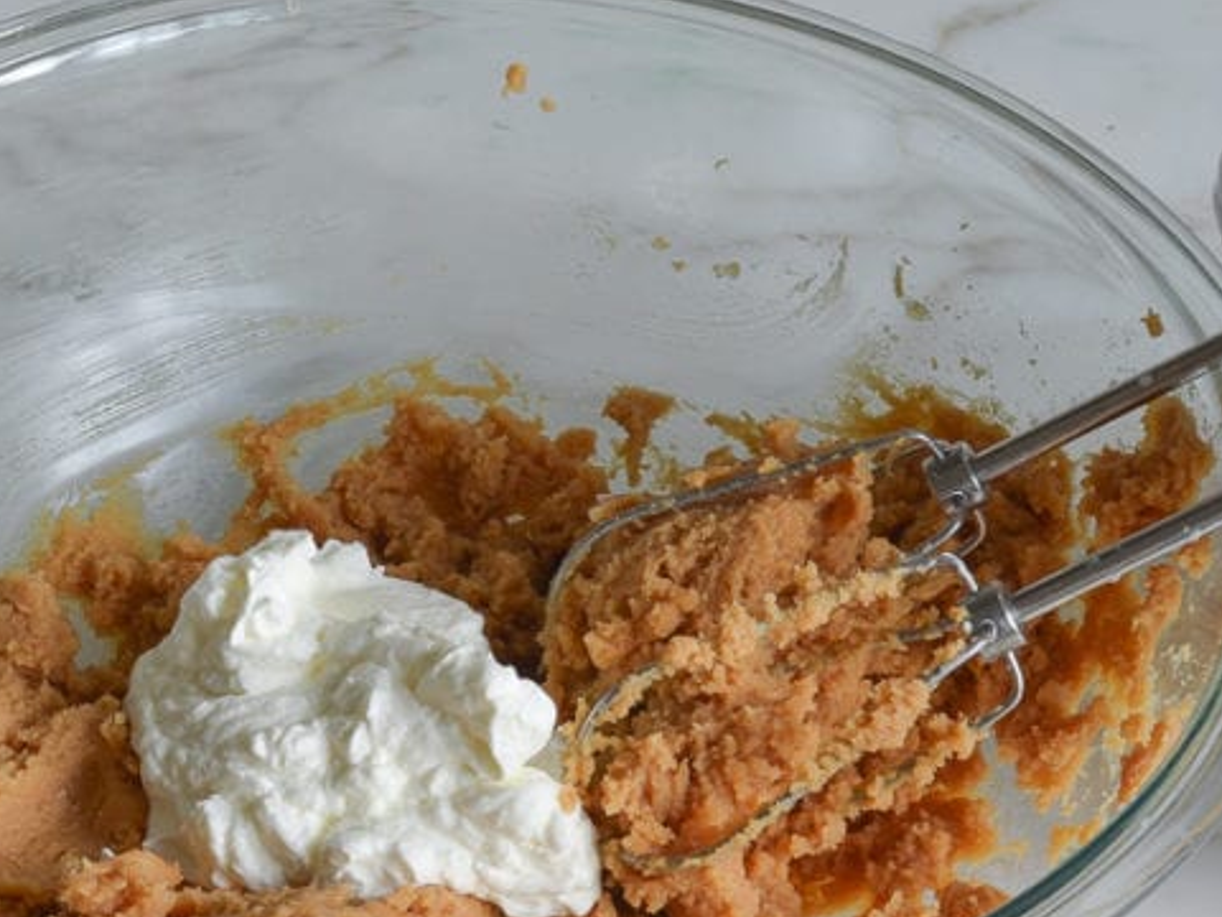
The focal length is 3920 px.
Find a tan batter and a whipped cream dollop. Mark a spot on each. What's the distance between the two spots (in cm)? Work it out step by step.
Tan batter: at (632, 762), depth ~ 59.6 cm
Whipped cream dollop: at (352, 739), depth ~ 58.9 cm
Difference in the image plane ~ 4.3 cm
Depth difference = 59.6 - 58.9 = 0.7 cm
Distance = sqrt(difference in the image plane**2 + depth difference**2) = sqrt(4.3**2 + 0.7**2) = 4.4 cm
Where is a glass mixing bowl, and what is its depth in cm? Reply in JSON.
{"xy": [258, 291], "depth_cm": 68.9}
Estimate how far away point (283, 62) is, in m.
0.668
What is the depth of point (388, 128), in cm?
67.7
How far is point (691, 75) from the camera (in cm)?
66.5
